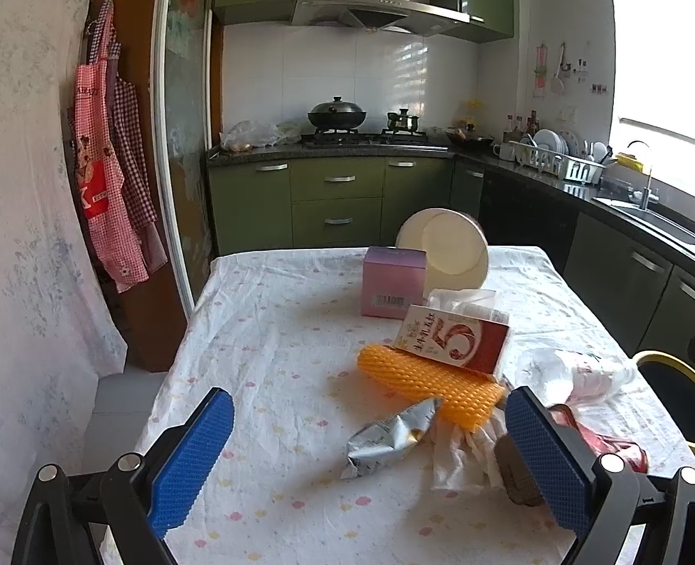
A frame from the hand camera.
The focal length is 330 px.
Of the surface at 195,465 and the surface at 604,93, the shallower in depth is the surface at 195,465.
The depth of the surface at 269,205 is 157 centimetres.
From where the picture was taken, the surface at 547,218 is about 106 centimetres away.
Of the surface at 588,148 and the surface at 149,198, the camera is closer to the surface at 149,198.
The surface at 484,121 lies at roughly 191 centimetres from the camera.
